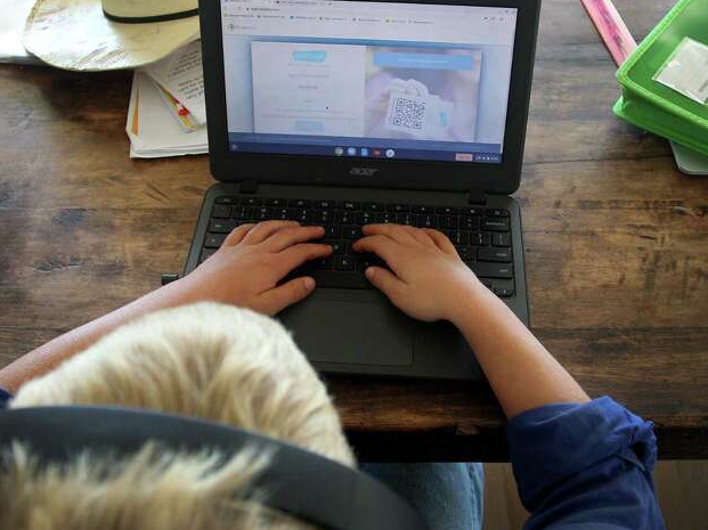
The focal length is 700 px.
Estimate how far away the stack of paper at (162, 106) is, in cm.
89.3
